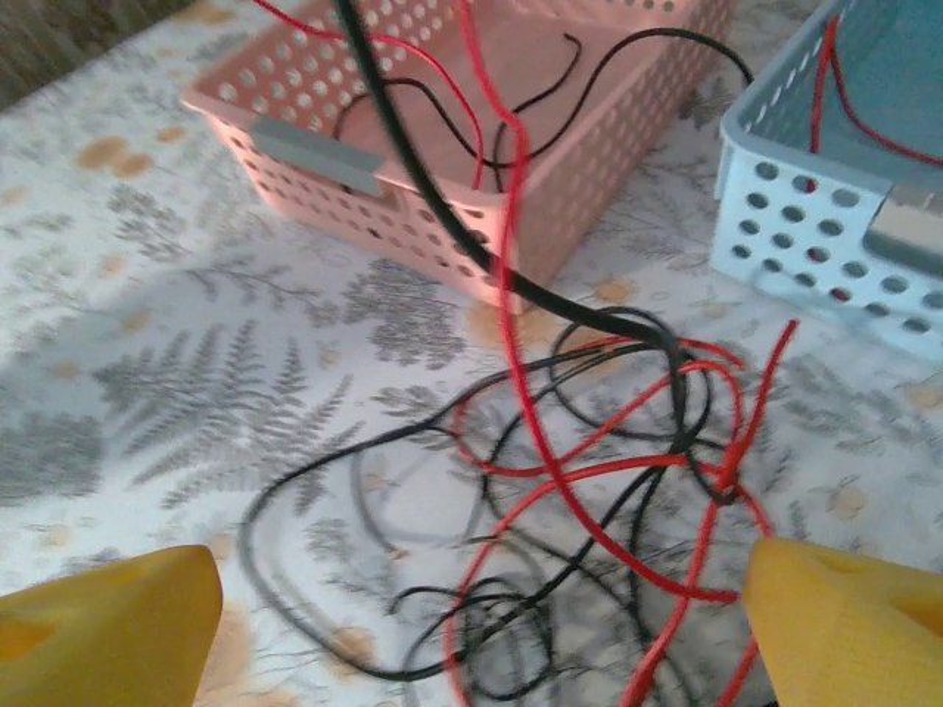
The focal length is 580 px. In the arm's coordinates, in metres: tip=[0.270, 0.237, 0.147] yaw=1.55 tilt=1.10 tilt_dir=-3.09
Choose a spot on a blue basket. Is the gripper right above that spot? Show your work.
Blue basket: pixel (793, 242)
Going straight down, the gripper lands at: (533, 684)
Offset right in the picture: about 0.122 m
Offset up in the picture: about 0.151 m
Picture right, in the arm's axes = (cos(yaw), sin(yaw)) = (cos(1.55), sin(1.55)) = (0.021, 1.000)
Picture up, in the arm's axes = (-sin(yaw), cos(yaw)) = (-1.000, 0.021)
Move = offset right * picture right + offset up * picture up = 0.122 * (0.021, 1.000) + 0.151 * (-1.000, 0.021) = (-0.148, 0.125) m
New position = tip + move = (0.270, 0.237) + (-0.148, 0.125) = (0.122, 0.362) m
Length of the move = sqrt((-0.148)^2 + 0.125^2) = 0.194 m
Lined up (within 0.02 m)? 0.194 >= 0.02, so no
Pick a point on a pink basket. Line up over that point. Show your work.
Pink basket: pixel (283, 89)
Going straight down, the gripper lands at: (533, 684)
Offset right in the picture: about -0.124 m
Offset up in the picture: about 0.306 m
Picture right, in the arm's axes = (cos(yaw), sin(yaw)) = (cos(1.55), sin(1.55)) = (0.021, 1.000)
Picture up, in the arm's axes = (-sin(yaw), cos(yaw)) = (-1.000, 0.021)
Move = offset right * picture right + offset up * picture up = -0.124 * (0.021, 1.000) + 0.306 * (-1.000, 0.021) = (-0.309, -0.118) m
New position = tip + move = (0.270, 0.237) + (-0.309, -0.118) = (-0.039, 0.119) m
Length of the move = sqrt((-0.309)^2 + (-0.118)^2) = 0.331 m
Lined up already (within 0.02 m)? 0.331 >= 0.02, so no
